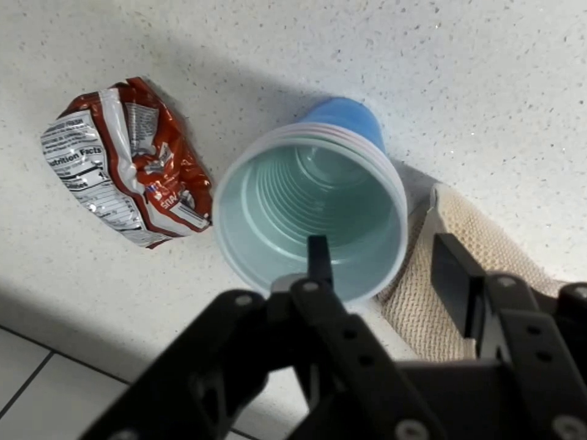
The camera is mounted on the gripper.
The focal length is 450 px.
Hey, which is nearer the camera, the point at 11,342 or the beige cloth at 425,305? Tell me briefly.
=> The beige cloth at 425,305 is nearer.
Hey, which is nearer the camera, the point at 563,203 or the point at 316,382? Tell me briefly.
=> The point at 316,382 is nearer.
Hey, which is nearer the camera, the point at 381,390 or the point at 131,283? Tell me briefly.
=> The point at 381,390 is nearer.
